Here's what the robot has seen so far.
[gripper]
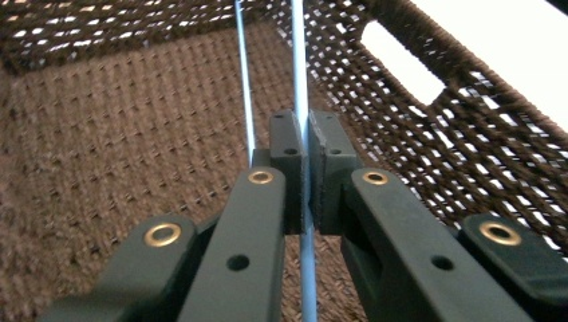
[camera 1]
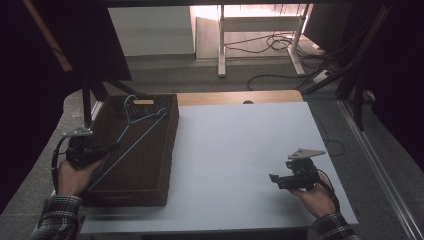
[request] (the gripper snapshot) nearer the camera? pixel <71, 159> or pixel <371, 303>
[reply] pixel <371, 303>
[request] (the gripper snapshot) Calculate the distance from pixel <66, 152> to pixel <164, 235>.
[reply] 19.9 centimetres
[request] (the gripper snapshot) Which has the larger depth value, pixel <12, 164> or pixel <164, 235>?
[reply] pixel <12, 164>
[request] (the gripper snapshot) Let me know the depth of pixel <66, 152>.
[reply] 21.1 centimetres
